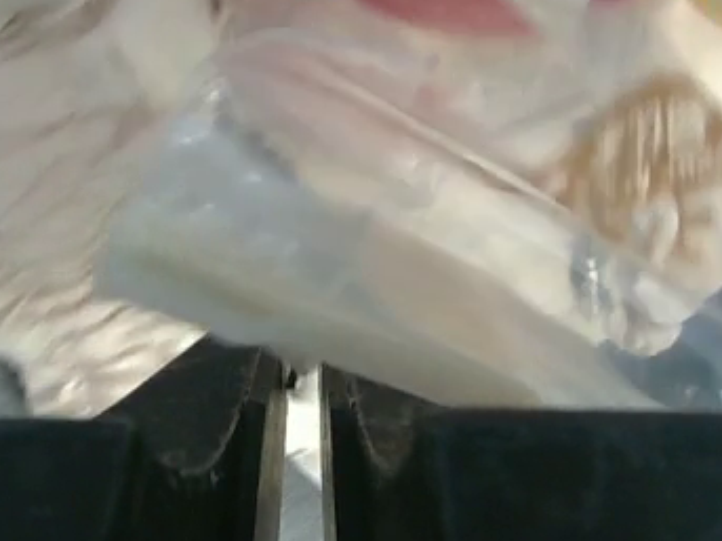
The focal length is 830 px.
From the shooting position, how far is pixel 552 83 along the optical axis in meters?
0.151

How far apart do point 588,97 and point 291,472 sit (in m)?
0.167

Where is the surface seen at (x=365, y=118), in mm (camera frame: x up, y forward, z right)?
(26, 142, 1)

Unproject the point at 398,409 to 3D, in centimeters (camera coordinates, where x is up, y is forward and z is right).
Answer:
(-1.4, 8.5, 0.4)

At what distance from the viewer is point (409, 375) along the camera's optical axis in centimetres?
9.7

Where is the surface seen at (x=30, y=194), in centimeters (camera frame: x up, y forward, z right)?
(1.3, 14.0, -5.8)

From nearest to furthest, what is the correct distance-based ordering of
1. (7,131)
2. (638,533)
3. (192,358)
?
(638,533), (192,358), (7,131)

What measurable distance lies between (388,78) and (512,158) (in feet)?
0.099

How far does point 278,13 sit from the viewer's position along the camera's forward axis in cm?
13.9

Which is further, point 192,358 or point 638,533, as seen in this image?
point 192,358

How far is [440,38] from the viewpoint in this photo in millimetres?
141

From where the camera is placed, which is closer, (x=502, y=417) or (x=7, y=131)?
(x=502, y=417)

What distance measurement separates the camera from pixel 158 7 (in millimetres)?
135

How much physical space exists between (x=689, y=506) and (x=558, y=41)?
123 mm

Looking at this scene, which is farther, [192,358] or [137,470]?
[192,358]

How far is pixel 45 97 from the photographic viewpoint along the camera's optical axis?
0.134m

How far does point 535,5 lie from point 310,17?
3.8cm

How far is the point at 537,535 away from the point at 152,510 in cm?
2.2

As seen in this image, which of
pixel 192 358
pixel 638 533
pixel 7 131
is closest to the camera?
pixel 638 533

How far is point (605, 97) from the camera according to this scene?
0.156 m

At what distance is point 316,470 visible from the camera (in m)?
0.253

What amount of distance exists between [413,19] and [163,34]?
0.043 m

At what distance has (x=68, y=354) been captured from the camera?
0.562 ft
